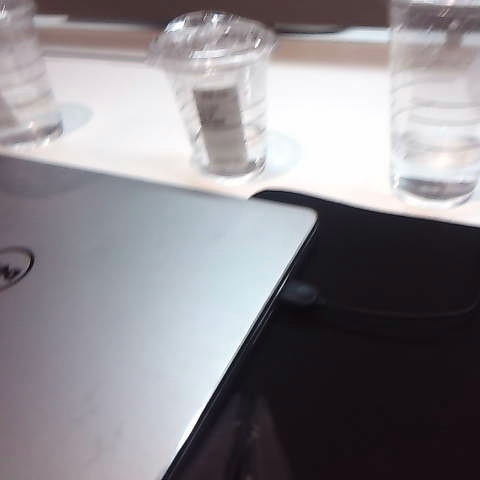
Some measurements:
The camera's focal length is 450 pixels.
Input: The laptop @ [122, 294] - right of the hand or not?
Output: No
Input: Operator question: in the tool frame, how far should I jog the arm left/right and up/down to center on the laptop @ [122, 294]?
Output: The gripper should go 8.7 cm left and 7.3 cm down.
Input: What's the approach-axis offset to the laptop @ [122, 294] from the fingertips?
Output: Roughly 13.1 cm ahead of the tips.
